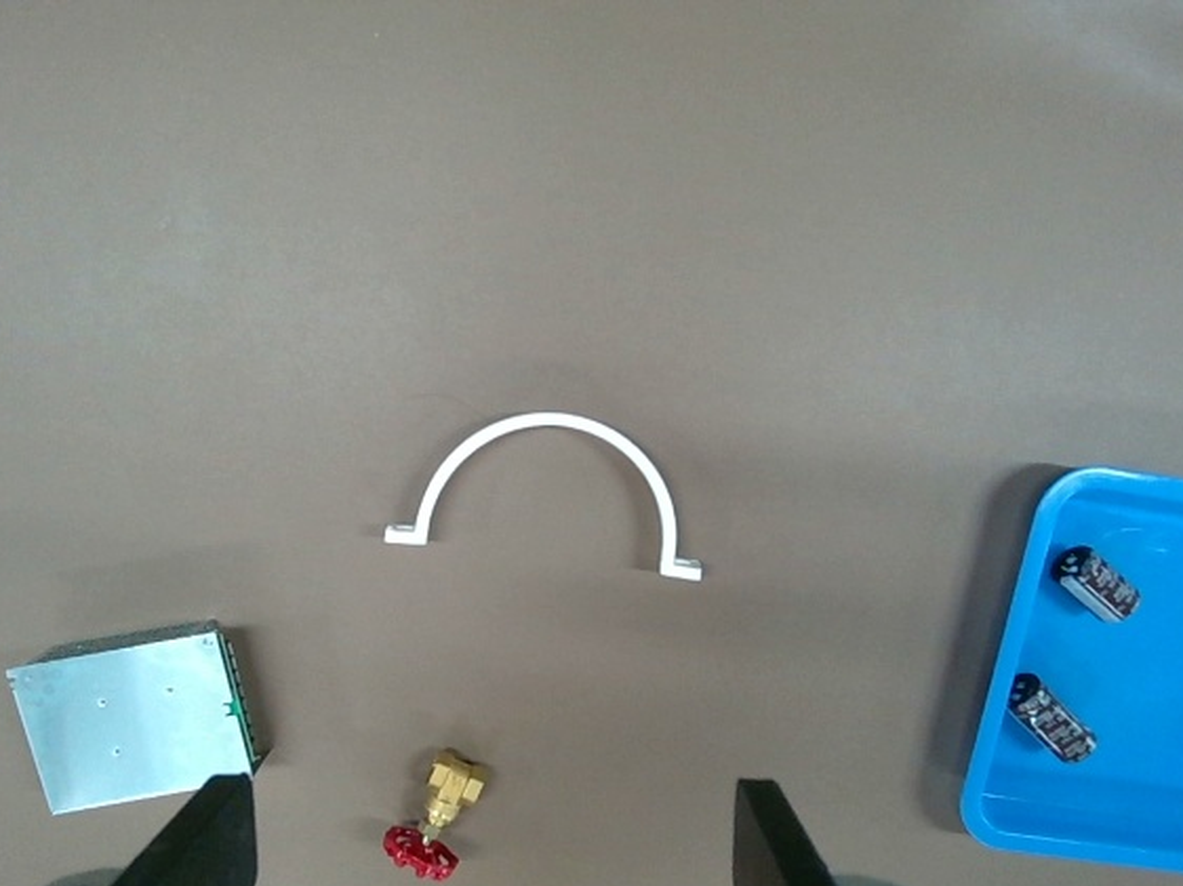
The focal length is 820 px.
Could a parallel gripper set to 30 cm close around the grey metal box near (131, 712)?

Yes

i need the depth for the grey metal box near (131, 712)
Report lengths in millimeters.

About 497 mm from the camera.

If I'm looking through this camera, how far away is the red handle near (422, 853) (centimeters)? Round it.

About 53 cm.

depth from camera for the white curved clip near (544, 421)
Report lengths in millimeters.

493 mm from the camera.

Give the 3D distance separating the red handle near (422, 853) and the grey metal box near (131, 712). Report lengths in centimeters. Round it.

Estimated: 20 cm.

